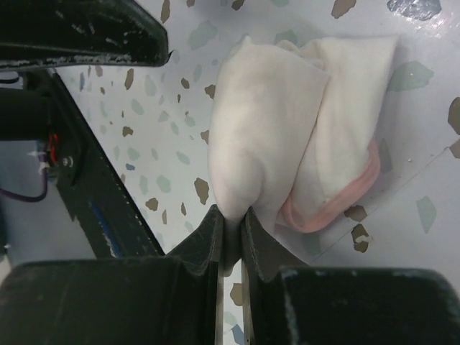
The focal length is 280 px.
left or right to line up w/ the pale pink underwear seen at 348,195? Right
